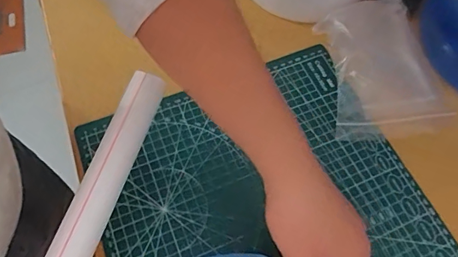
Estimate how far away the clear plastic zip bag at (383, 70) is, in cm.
47.5
